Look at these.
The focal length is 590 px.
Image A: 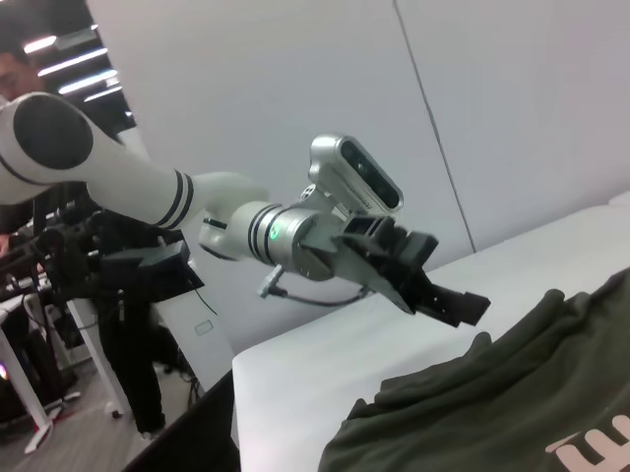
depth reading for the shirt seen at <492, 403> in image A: 46.0 centimetres.
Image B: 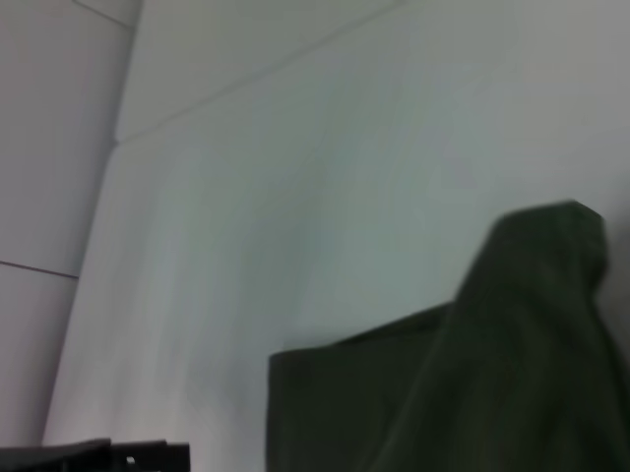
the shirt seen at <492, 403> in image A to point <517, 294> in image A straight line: 26.1 centimetres.
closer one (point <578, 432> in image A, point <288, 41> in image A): Point <578, 432> in image A.
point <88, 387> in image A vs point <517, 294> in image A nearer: Point <517, 294> in image A.
